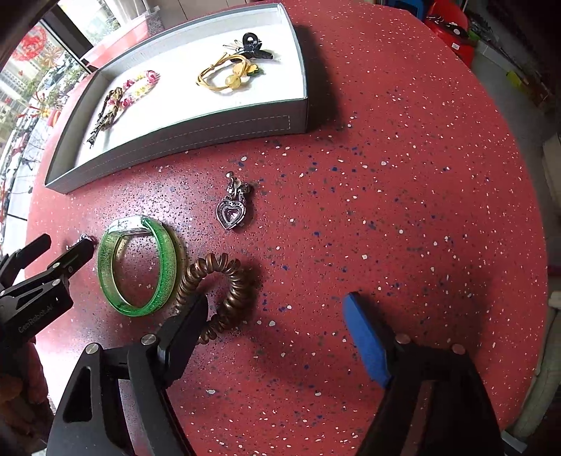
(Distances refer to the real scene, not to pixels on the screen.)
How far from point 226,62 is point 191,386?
0.29 meters

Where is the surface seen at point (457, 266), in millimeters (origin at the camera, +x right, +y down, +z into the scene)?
(133, 20, 114)

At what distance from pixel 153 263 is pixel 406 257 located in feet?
0.57

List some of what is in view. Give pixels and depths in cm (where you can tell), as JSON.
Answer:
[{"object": "grey tray", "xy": [175, 135], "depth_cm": 12.5}, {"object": "green bangle", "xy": [140, 266]}, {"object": "brown coil hair tie", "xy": [220, 287]}, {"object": "yellow hair tie", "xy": [224, 75]}, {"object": "black clip", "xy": [254, 46]}, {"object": "heart pendant", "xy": [232, 210], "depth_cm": 13.2}]

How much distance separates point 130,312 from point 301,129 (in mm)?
174

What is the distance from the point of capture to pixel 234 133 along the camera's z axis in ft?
0.44

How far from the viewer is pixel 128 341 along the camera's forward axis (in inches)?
5.16

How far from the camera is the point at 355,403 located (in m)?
0.11

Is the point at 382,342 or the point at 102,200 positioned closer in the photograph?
the point at 382,342

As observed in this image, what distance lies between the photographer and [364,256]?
0.12 metres

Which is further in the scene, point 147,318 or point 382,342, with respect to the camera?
point 147,318

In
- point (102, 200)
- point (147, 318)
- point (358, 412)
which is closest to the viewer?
point (358, 412)

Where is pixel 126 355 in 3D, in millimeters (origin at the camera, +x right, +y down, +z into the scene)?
(-58, 45, 60)

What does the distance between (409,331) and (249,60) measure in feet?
0.88

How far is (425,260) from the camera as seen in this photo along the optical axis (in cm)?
11.9

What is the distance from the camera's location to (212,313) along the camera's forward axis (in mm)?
128

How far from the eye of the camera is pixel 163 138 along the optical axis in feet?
0.41

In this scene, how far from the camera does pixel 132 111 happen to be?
0.540 ft
